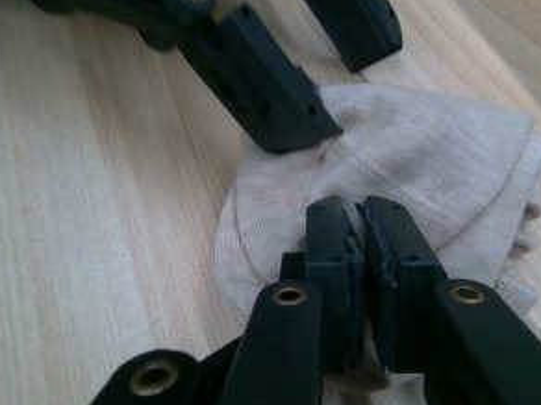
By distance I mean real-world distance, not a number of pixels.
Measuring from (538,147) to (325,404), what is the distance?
7.8cm

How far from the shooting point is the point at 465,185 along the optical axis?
0.084 m

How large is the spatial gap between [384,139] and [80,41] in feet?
0.426

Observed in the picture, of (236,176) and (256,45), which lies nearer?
(256,45)

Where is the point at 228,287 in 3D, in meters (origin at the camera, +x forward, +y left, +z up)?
(0.106, 0.010, -0.022)

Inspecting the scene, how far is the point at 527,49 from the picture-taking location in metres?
0.149

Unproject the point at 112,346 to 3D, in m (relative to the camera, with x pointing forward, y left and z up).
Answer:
(0.114, 0.042, -0.039)

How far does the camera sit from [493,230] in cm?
8.4

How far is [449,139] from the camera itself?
0.285ft

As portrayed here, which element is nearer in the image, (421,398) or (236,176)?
(421,398)

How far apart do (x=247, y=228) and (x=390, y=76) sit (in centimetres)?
8.9

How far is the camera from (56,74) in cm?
15.6

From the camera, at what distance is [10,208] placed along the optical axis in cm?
13.4

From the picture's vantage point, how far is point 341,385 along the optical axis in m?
0.092

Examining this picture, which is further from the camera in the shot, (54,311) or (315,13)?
(315,13)

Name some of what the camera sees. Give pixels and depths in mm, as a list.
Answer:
- cloth (452, 156): 86 mm

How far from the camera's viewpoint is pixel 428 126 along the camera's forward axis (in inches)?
3.47

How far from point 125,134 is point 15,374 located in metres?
0.076
